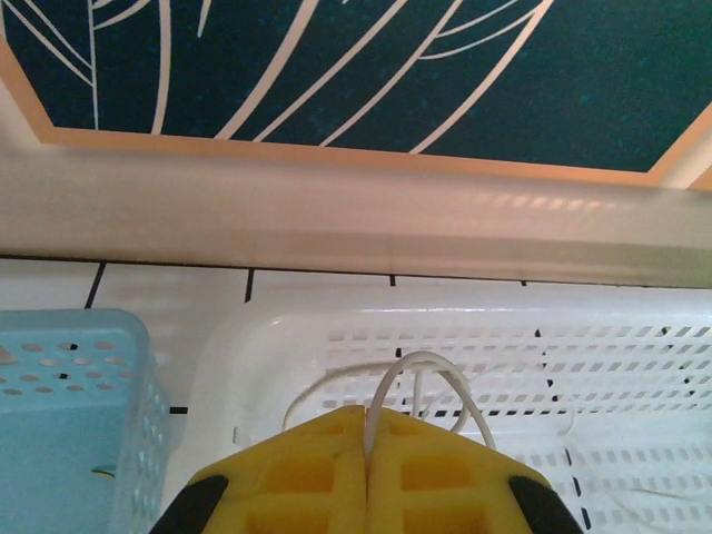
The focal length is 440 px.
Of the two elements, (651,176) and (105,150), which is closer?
(105,150)

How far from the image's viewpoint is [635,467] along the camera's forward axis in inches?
10.08

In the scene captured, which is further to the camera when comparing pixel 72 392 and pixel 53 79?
pixel 72 392

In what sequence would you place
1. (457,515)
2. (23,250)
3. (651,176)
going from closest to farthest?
(457,515) → (651,176) → (23,250)

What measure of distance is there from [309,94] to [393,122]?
42mm

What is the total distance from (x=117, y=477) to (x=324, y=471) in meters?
0.125

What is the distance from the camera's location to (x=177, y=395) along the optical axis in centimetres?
25.3

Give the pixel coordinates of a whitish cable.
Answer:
[421,356]

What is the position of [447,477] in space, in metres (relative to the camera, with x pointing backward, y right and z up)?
(-0.072, 0.015, -0.034)

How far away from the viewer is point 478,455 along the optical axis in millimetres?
70

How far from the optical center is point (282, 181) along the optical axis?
240 mm

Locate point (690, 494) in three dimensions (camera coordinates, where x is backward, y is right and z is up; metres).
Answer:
(-0.251, 0.194, -0.130)

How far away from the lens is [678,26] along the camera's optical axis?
173mm

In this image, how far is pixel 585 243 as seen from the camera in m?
0.290

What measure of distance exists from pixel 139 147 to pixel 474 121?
0.166 meters

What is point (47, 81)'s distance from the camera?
0.621ft

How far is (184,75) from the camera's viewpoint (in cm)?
18.8

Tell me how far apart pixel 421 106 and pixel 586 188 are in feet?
0.377
